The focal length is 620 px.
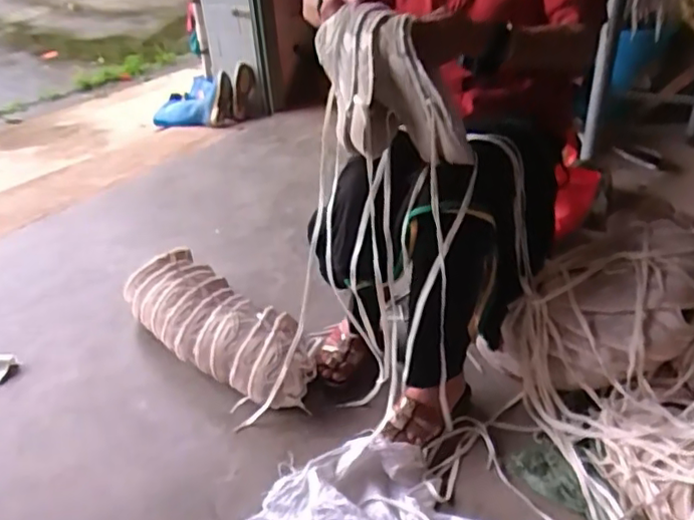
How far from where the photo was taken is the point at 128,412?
1.21 metres

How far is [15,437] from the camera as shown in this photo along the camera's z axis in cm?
113.6

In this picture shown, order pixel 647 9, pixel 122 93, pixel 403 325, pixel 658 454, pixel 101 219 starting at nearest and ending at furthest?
1. pixel 658 454
2. pixel 403 325
3. pixel 647 9
4. pixel 101 219
5. pixel 122 93

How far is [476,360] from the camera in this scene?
130.0cm

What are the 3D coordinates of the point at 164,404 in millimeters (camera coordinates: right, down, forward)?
(-363, 286, 1229)

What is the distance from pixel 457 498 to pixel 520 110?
0.69m

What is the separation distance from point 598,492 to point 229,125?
187.5 centimetres

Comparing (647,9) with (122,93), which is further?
(122,93)

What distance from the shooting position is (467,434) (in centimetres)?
112.8

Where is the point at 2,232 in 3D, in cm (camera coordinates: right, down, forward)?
(-98.9, -7.9, 176.5)

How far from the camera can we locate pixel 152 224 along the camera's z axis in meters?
1.79

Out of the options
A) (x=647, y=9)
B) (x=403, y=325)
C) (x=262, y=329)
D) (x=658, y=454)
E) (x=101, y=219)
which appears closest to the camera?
(x=658, y=454)

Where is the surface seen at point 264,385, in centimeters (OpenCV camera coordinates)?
(-15.3, 23.3, 114.9)

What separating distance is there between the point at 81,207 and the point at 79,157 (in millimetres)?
449

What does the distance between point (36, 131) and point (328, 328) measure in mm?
1702

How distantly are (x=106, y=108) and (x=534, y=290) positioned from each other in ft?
6.75

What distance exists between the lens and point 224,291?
1.32 metres

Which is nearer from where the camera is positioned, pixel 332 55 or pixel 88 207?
pixel 332 55

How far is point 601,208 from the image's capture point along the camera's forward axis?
5.341 feet

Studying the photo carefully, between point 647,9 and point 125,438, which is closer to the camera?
point 125,438

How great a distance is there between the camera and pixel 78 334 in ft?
4.53

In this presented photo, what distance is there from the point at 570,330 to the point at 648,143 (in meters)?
1.21

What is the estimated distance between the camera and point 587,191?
139.1 cm
